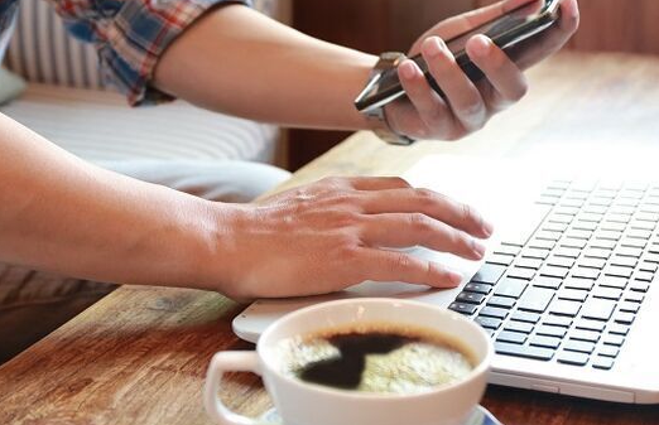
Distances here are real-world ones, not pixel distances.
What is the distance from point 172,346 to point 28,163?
0.54ft

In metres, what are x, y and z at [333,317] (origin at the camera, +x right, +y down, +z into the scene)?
(0.00, 0.06, 0.66)

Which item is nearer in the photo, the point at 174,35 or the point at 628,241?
the point at 628,241

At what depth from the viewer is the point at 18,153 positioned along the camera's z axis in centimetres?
87

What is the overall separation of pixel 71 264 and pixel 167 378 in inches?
5.6

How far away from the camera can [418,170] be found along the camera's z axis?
1.14 meters

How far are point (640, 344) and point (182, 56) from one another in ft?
2.27

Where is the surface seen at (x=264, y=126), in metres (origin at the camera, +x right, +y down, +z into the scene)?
(-0.11, -0.14, 2.05)

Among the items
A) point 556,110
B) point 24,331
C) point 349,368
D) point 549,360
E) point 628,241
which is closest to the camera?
point 349,368

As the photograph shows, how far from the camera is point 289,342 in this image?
64cm

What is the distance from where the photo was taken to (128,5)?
132 cm

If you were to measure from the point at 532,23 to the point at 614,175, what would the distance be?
0.18 metres

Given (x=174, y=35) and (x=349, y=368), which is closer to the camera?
(x=349, y=368)

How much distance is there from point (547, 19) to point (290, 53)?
326 mm

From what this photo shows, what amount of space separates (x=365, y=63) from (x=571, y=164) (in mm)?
228

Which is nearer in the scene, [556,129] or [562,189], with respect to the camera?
[562,189]

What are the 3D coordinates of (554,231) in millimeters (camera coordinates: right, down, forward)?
(178, 15, 981)

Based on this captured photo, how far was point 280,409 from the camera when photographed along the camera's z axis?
61 cm

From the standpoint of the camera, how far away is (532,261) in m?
0.91

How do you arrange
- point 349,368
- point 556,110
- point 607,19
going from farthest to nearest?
point 607,19 → point 556,110 → point 349,368

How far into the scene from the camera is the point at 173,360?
2.66ft

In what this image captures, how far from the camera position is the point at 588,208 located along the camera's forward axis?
1038 mm

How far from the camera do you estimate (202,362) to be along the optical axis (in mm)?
804
